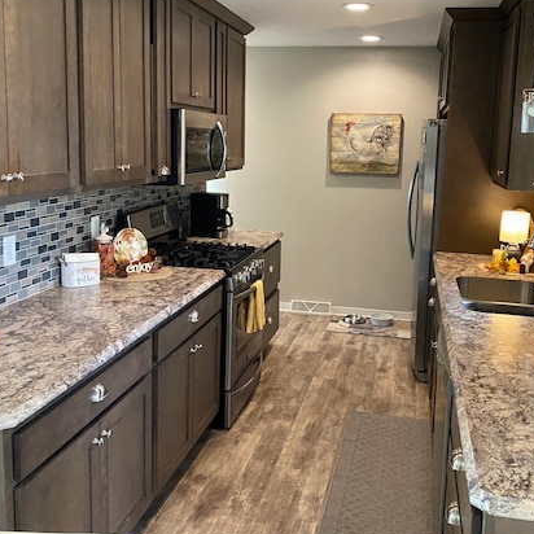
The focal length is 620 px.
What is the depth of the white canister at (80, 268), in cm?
273.2
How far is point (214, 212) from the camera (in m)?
4.160
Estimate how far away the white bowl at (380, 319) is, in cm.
539.8
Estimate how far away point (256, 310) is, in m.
3.527
